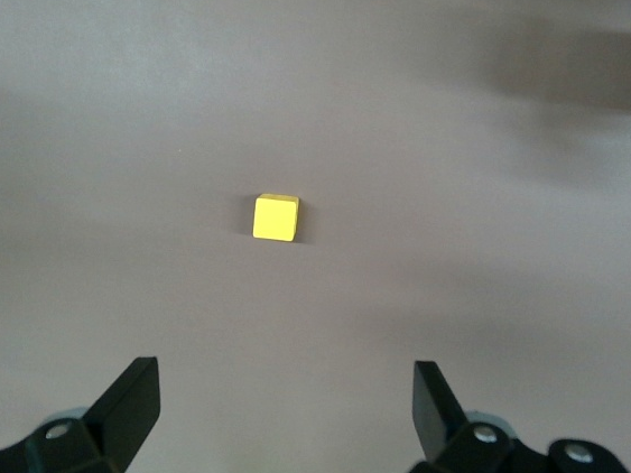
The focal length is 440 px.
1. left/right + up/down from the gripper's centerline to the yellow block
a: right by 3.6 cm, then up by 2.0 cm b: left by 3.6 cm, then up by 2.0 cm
b
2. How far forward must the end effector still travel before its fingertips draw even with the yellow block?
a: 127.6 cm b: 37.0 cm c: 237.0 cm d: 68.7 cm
b
